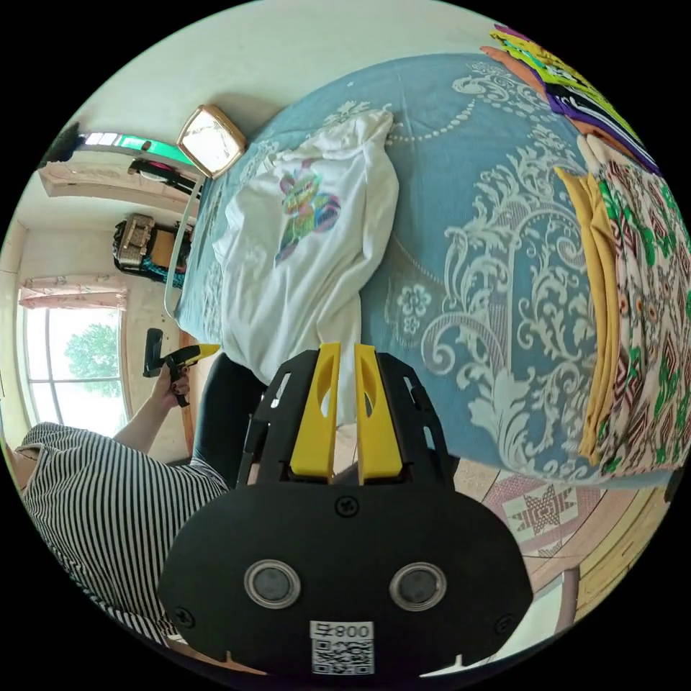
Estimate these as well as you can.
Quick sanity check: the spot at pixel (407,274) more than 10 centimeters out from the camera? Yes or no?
yes
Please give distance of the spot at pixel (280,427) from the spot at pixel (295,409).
roughly 1.0 centimeters
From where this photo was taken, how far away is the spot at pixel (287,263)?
Estimated at 35.3 centimeters.
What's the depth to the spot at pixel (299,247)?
It's 33.7 centimeters away.
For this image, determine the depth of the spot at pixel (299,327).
32.4 centimeters.
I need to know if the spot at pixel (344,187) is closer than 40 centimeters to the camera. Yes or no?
yes
